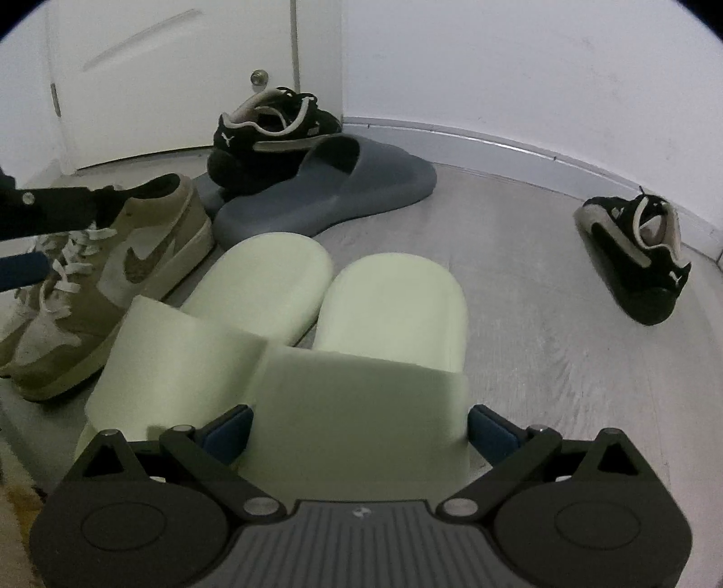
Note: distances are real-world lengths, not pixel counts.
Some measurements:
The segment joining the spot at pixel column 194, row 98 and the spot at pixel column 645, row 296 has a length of seventy-two centimetres.
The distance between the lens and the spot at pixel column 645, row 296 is twenty-four centimetres.
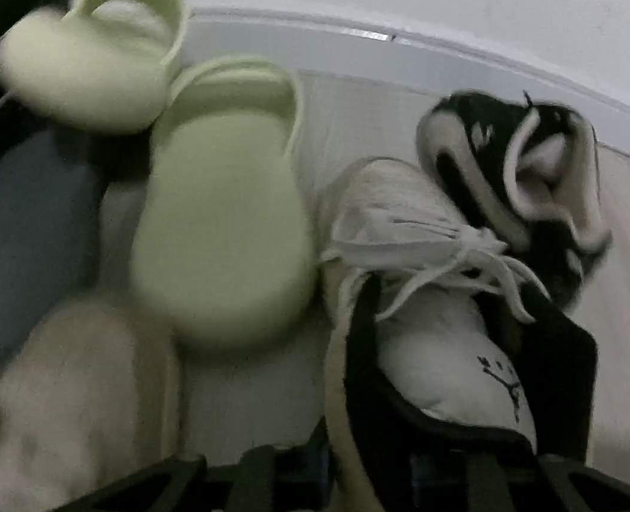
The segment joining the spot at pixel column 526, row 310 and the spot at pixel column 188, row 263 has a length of fifteen centimetres.
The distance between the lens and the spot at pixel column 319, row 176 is thirty-one centimetres.
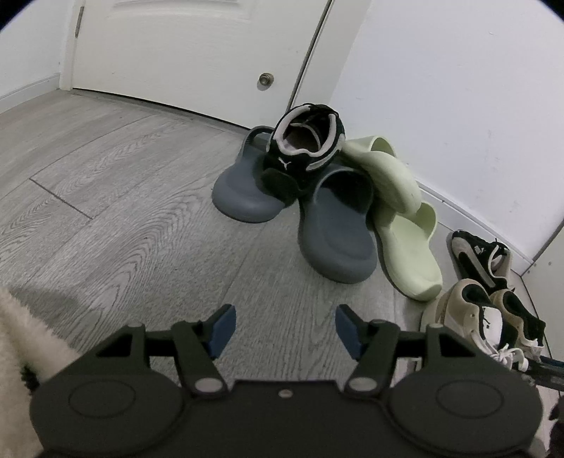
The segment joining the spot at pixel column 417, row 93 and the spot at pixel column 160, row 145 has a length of fifty-one centimetres.
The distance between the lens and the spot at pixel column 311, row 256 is thirty-one centimetres.
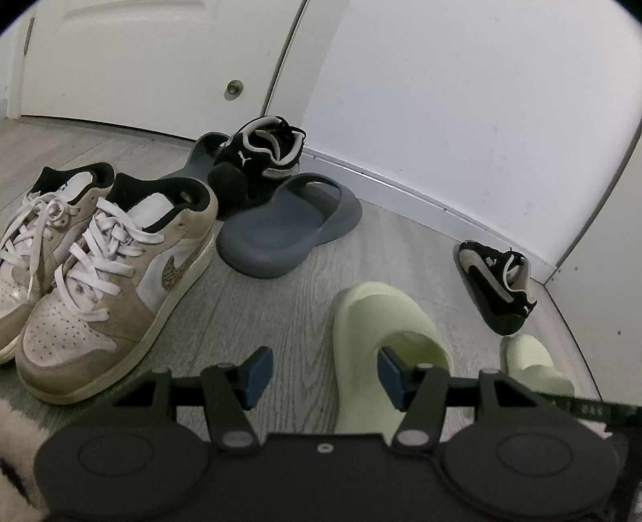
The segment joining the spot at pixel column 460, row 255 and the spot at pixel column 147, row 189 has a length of fifty centimetres.
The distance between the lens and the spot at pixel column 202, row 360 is twenty-three centimetres.
